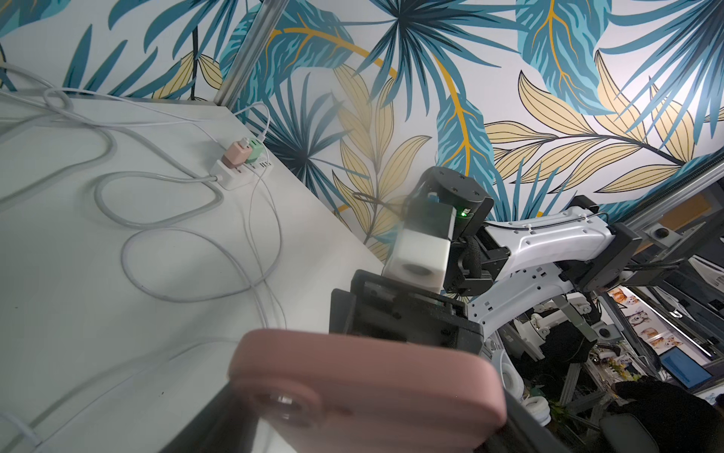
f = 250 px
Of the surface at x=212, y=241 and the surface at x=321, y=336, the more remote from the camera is the surface at x=212, y=241.
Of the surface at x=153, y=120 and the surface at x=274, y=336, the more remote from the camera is the surface at x=153, y=120.
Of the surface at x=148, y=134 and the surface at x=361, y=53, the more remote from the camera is the surface at x=361, y=53.
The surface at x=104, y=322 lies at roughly 0.255 m from the camera.
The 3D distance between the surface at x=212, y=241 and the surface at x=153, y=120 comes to 0.274 m.
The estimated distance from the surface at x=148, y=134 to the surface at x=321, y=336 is 0.561 m.
